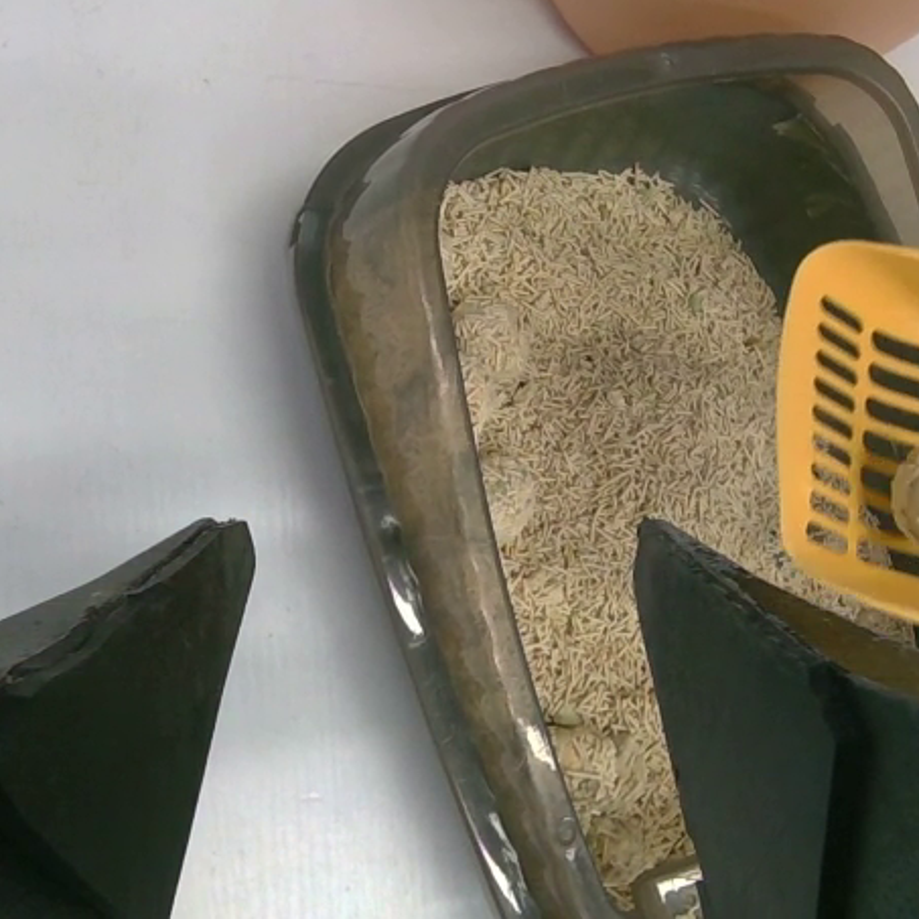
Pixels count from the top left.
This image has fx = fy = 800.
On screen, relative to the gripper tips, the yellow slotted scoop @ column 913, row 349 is higher.
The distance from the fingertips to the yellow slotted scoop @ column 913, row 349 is 180 millimetres.
